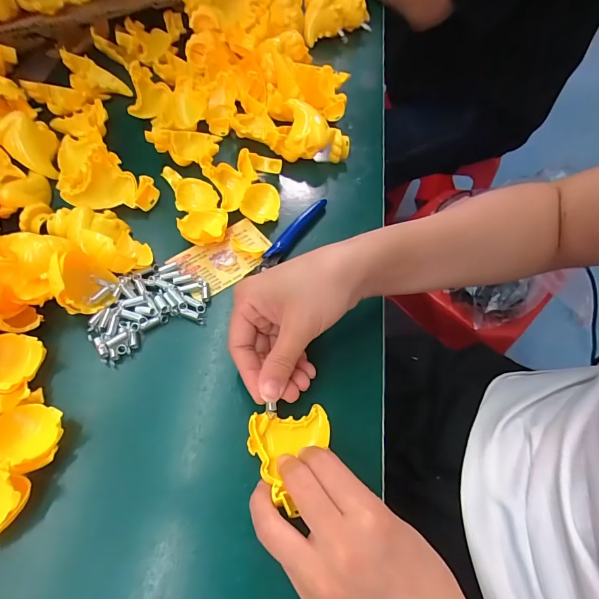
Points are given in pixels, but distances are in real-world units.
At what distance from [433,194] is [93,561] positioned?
1447 mm

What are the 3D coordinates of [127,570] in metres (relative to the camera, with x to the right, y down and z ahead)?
(-0.101, 0.160, 0.199)

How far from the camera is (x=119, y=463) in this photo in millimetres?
233

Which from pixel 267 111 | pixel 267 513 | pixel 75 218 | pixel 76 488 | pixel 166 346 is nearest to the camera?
pixel 267 513

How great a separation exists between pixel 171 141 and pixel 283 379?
0.280m

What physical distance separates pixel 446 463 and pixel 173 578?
0.763ft

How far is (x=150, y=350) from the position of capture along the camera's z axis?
0.925 ft

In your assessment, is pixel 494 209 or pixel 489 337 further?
pixel 489 337

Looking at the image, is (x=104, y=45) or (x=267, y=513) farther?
(x=104, y=45)

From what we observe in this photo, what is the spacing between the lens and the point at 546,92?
2.556ft

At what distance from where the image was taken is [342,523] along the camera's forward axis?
17.3cm

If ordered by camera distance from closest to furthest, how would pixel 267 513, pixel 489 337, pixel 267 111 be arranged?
1. pixel 267 513
2. pixel 267 111
3. pixel 489 337

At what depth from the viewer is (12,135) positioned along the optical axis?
0.345 m

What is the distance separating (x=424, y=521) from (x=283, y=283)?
0.234 metres

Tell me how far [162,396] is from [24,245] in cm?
15.8

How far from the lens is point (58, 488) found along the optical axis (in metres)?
0.227

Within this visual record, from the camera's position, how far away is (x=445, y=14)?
61.5 centimetres

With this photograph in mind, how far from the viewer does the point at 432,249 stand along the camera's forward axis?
0.918 feet

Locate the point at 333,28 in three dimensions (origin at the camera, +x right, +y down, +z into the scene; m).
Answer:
(0.045, -0.368, 0.551)

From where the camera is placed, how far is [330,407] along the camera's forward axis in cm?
26.3

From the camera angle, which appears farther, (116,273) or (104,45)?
(104,45)

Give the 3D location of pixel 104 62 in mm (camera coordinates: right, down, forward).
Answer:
(-248, -295, 491)

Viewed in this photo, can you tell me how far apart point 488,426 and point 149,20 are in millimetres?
583
